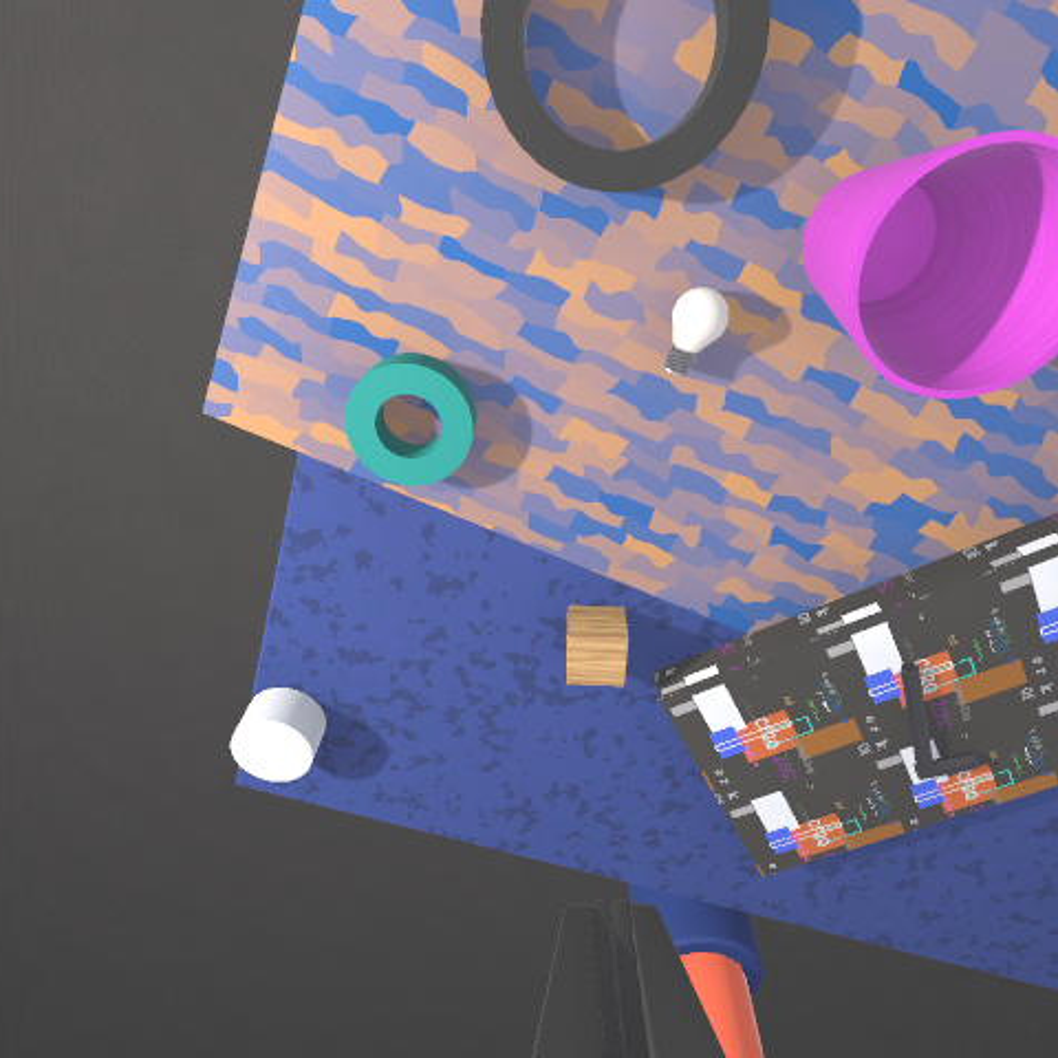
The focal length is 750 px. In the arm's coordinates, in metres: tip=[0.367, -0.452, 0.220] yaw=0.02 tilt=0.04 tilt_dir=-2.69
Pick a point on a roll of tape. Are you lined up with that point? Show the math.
Roll of tape: pixel (402, 452)
Going straight down, the gripper lands at: (574, 377)
Error right in the picture ~ -0.084 m
Error up in the picture ~ -0.033 m
Picture right, in the arm's axes = (cos(yaw), sin(yaw)) = (cos(0.02), sin(0.02)) = (1.000, 0.020)
Picture up, in the arm's axes = (-sin(yaw), cos(yaw)) = (-0.020, 1.000)
Move = error right * picture right + error up * picture up = -0.084 * (1.000, 0.020) + (-0.033) * (-0.020, 1.000) = (-0.083, -0.035) m
Goal = tip + move = (0.367, -0.452) + (-0.083, -0.035) = (0.284, -0.487) m
Length of the move = sqrt((-0.083)**2 + (-0.035)**2) = 0.090 m
Lined up (within 0.02 m)? 0.090 >= 0.02, so no
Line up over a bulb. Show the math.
Bulb: pixel (695, 327)
Going straight down, the gripper lands at: (574, 377)
Error right in the picture ~ 0.052 m
Error up in the picture ~ 0.029 m
Picture right, in the arm's axes = (cos(yaw), sin(yaw)) = (cos(0.02), sin(0.02)) = (1.000, 0.020)
Picture up, in the arm's axes = (-sin(yaw), cos(yaw)) = (-0.020, 1.000)
Move = error right * picture right + error up * picture up = 0.052 * (1.000, 0.020) + 0.029 * (-0.020, 1.000) = (0.051, 0.030) m
Goal = tip + move = (0.367, -0.452) + (0.051, 0.030) = (0.418, -0.422) m
Length of the move = sqrt(0.051**2 + 0.030**2) = 0.059 m
Already lined up (within 0.02 m)? 0.059 >= 0.02, so no
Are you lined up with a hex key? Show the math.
Hex key: pixel (922, 735)
Going straight down, the gripper lands at: (574, 377)
Error right in the picture ~ 0.194 m
Error up in the picture ~ -0.193 m
Picture right, in the arm's axes = (cos(yaw), sin(yaw)) = (cos(0.02), sin(0.02)) = (1.000, 0.020)
Picture up, in the arm's axes = (-sin(yaw), cos(yaw)) = (-0.020, 1.000)
Move = error right * picture right + error up * picture up = 0.194 * (1.000, 0.020) + (-0.193) * (-0.020, 1.000) = (0.198, -0.189) m
Goal = tip + move = (0.367, -0.452) + (0.198, -0.189) = (0.565, -0.641) m
Length of the move = sqrt(0.198**2 + (-0.189)**2) = 0.274 m
Lined up (within 0.02 m)? 0.274 >= 0.02, so no
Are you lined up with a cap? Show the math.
Cap: pixel (278, 735)
Going straight down, the gripper lands at: (574, 377)
Error right in the picture ~ -0.168 m
Error up in the picture ~ -0.202 m
Picture right, in the arm's axes = (cos(yaw), sin(yaw)) = (cos(0.02), sin(0.02)) = (1.000, 0.020)
Picture up, in the arm's axes = (-sin(yaw), cos(yaw)) = (-0.020, 1.000)
Move = error right * picture right + error up * picture up = -0.168 * (1.000, 0.020) + (-0.202) * (-0.020, 1.000) = (-0.164, -0.205) m
Goal = tip + move = (0.367, -0.452) + (-0.164, -0.205) = (0.203, -0.657) m
Length of the move = sqrt((-0.164)**2 + (-0.205)**2) = 0.263 m
Lined up (within 0.02 m)? 0.263 >= 0.02, so no
